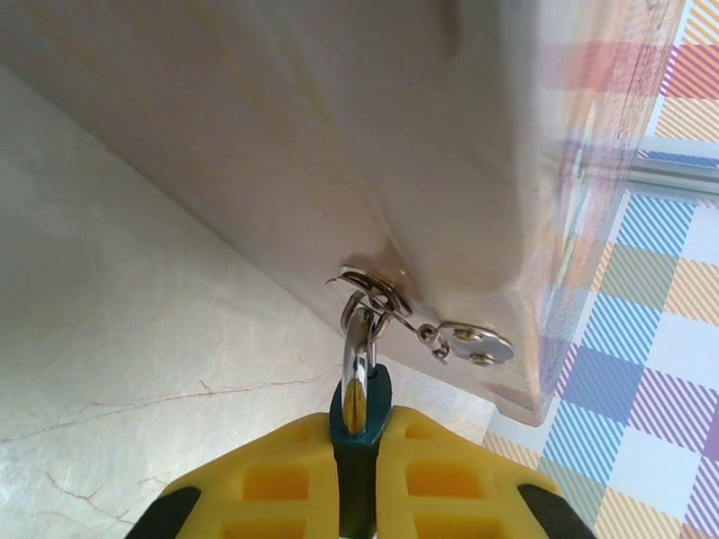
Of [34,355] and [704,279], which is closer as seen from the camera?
[34,355]

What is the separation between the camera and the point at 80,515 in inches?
4.27

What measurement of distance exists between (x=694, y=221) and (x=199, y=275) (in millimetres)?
788

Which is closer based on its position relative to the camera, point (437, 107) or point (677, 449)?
point (437, 107)

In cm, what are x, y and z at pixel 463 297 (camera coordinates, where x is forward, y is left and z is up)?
(7.2, -1.8, -0.4)

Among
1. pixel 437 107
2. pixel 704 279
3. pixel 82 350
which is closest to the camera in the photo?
pixel 437 107

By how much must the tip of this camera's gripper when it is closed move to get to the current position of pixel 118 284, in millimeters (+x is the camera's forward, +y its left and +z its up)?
(7, 54, 32)

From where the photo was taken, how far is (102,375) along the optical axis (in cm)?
10.2

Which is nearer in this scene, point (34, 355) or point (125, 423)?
point (34, 355)

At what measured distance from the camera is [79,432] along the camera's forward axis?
0.334ft

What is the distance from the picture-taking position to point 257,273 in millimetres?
137

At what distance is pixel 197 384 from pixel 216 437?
2.5cm

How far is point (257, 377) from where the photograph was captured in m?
0.152

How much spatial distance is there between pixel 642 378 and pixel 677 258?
0.630ft

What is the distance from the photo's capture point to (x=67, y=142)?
0.083 metres

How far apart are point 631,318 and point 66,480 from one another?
738 mm

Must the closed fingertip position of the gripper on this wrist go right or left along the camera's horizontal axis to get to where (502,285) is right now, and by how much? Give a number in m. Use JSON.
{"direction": "right", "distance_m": 0.021}

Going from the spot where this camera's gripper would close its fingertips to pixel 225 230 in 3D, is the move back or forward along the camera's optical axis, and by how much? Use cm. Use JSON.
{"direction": "forward", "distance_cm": 1.8}

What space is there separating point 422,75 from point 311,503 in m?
0.054

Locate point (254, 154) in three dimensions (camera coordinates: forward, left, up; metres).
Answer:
(0.064, 0.014, 0.017)

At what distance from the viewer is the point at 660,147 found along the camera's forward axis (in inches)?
25.55

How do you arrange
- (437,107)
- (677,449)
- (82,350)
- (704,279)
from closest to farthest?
(437,107), (82,350), (677,449), (704,279)

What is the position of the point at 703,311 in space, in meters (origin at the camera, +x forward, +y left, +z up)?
(0.624, -0.502, -0.058)

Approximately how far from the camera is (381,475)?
0.065 m

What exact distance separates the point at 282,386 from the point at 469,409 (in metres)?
0.361

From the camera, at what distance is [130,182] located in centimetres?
9.5

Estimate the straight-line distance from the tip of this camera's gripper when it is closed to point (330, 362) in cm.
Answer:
9.9
